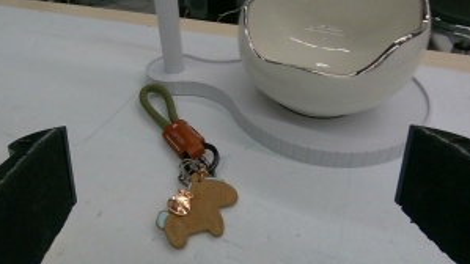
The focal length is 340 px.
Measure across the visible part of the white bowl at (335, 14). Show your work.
Physical size ≈ 12.2 cm
Opposite edges: (239, 33), (428, 33)
Apparent size = 428 − 239 = 189 px
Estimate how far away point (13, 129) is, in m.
0.302
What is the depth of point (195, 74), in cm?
33.1
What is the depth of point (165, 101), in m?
0.312
